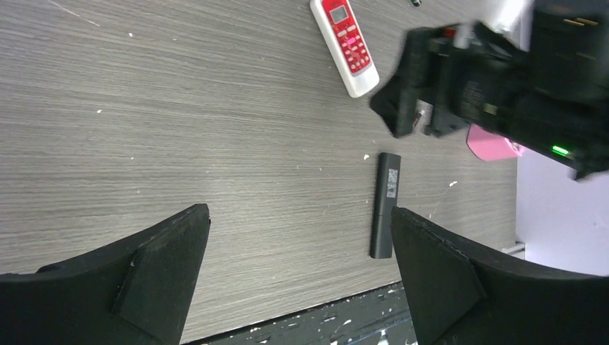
**Question:** Need depth of the spot at (518, 83) from the camera. (in inches)
**Answer:** 8.5 inches

**Question:** The spot at (117, 319) is how far from the spot at (91, 40) (inches)?
**Answer:** 10.3 inches

**Question:** The spot at (410, 107) from the spot at (401, 230), distance (inches)?
**Answer:** 7.4 inches

**Question:** As seen in the photo, which lies farther from the camera: the spot at (401, 230) or the spot at (447, 201)?
**Answer:** The spot at (447, 201)

**Question:** How far off is the spot at (422, 187) from the spot at (447, 201) (inches)?
**Answer:** 3.2 inches

